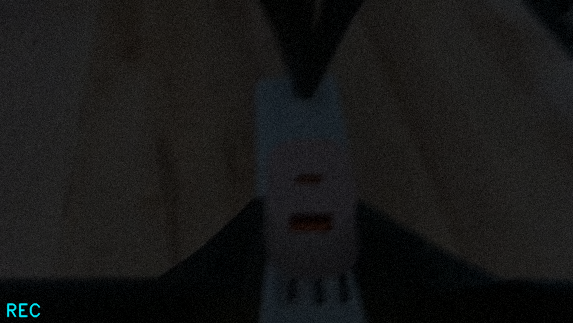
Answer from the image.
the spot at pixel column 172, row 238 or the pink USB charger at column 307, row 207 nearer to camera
Checking the spot at pixel column 172, row 238 against the pink USB charger at column 307, row 207, the one with less depth is the pink USB charger at column 307, row 207.

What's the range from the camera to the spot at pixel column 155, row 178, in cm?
The picture puts the spot at pixel column 155, row 178 at a depth of 21.0 cm.

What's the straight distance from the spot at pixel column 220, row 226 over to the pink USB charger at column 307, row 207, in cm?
The estimated distance from the pink USB charger at column 307, row 207 to the spot at pixel column 220, row 226 is 11.2 cm.

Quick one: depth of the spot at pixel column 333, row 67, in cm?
Seen from the camera, the spot at pixel column 333, row 67 lies at a depth of 25.4 cm.

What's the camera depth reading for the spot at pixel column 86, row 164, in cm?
The camera is separated from the spot at pixel column 86, row 164 by 21.7 cm.

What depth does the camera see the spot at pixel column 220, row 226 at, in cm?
Looking through the camera, the spot at pixel column 220, row 226 is about 19.3 cm away.

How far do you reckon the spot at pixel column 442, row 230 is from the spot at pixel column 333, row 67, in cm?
The real-world distance between the spot at pixel column 442, row 230 and the spot at pixel column 333, row 67 is approximately 14.4 cm.

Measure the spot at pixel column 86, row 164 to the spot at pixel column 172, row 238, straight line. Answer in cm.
The vector from the spot at pixel column 86, row 164 to the spot at pixel column 172, row 238 has a length of 8.8 cm.

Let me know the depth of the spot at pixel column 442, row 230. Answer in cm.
The spot at pixel column 442, row 230 is at a depth of 18.6 cm.

